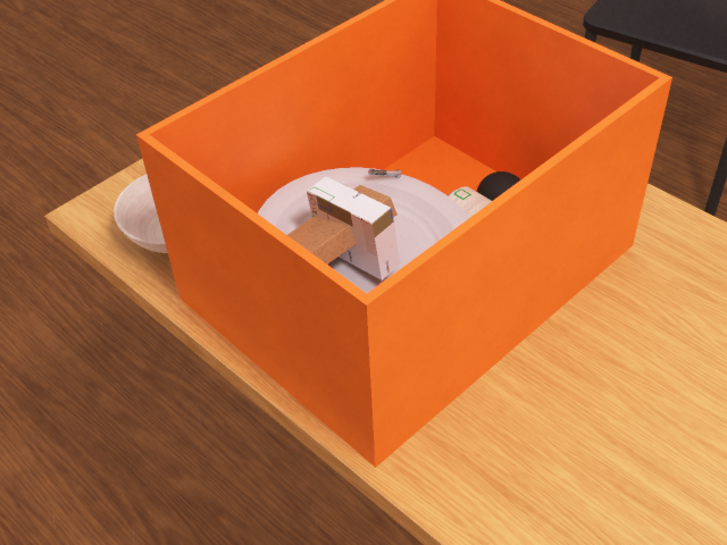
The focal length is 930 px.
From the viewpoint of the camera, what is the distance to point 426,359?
804 mm

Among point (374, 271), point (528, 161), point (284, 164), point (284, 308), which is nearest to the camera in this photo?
point (284, 308)

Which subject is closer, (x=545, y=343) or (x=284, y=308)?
(x=284, y=308)

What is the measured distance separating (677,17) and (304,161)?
58.28 inches

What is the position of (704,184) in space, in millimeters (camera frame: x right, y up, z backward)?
(900, 232, -2451)

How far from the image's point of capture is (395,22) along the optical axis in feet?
3.306

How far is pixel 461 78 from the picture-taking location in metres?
1.079

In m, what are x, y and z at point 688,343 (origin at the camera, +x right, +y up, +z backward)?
(0.326, -0.071, -0.930)

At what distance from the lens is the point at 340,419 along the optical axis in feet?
2.771

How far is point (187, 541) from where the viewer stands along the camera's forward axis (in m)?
1.791

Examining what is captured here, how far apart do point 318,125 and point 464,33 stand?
196 mm

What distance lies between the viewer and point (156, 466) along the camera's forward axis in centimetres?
191.1

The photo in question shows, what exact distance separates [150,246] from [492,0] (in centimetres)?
45.0

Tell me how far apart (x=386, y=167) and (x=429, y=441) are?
1.301ft

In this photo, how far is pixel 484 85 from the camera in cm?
105.7

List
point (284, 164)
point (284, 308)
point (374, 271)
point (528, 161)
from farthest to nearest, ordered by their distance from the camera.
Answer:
point (528, 161), point (284, 164), point (374, 271), point (284, 308)

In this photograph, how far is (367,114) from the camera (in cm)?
105.4

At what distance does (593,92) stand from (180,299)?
0.483m

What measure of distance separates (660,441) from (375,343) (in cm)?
30.8

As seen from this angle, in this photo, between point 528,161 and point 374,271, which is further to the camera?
point 528,161

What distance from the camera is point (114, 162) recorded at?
2612 mm

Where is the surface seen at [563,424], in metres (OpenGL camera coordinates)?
(0.187, -0.142, -0.869)

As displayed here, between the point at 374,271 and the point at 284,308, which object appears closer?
the point at 284,308
